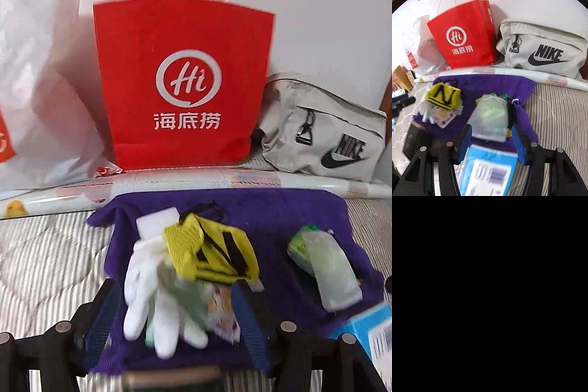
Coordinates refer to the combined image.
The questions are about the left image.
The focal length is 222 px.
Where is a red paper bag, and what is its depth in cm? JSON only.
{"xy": [183, 85], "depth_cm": 24.7}
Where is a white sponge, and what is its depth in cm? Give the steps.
Pixel: (158, 223)
Opposite edges: (138, 230), (179, 217)
Size in the image = sqrt((179 - 138)^2 + (230 - 217)^2) = 43 px
Actual size ≈ 4.9 cm
Distance = focal length * actual size / size in the image = 222 * 4.9 / 43 = 25.3 cm
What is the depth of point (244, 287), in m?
0.101
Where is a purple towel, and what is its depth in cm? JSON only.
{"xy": [269, 221], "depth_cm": 29.6}
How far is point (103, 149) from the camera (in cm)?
33.1
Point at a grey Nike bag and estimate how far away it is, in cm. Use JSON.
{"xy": [323, 132], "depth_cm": 29.2}
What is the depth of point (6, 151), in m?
0.208
